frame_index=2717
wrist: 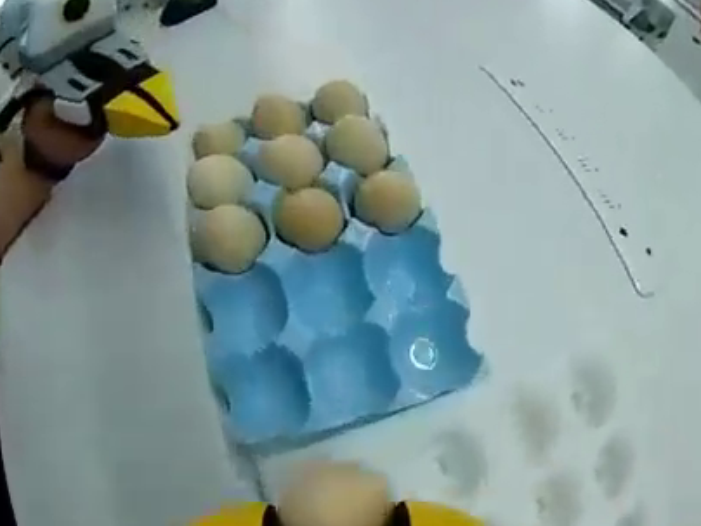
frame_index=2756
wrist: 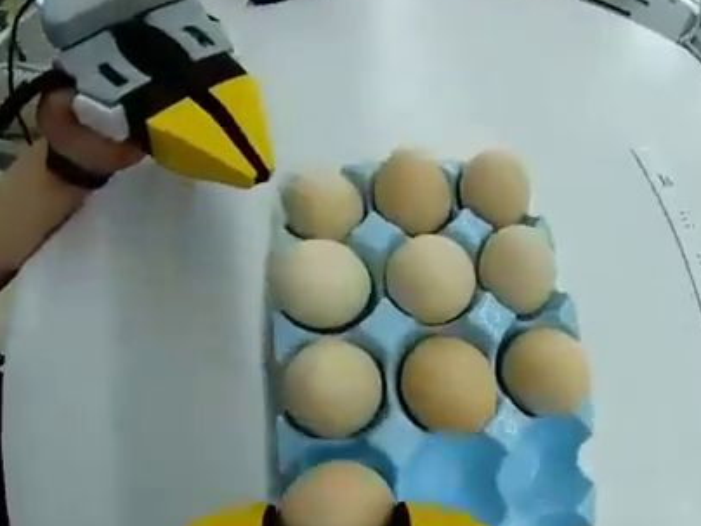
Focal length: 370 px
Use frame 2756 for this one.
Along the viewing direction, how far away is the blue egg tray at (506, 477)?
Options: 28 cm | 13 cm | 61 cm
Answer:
13 cm
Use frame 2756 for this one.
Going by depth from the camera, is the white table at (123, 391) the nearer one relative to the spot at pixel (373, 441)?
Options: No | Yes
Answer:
No
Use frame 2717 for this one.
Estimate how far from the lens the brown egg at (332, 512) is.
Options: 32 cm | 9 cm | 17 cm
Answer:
9 cm
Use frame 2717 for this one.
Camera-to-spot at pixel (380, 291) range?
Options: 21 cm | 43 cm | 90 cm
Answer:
21 cm
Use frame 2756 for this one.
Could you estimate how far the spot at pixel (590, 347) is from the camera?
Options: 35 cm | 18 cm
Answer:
18 cm
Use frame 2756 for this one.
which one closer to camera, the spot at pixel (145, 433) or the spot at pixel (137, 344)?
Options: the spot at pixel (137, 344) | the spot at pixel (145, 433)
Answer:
the spot at pixel (145, 433)
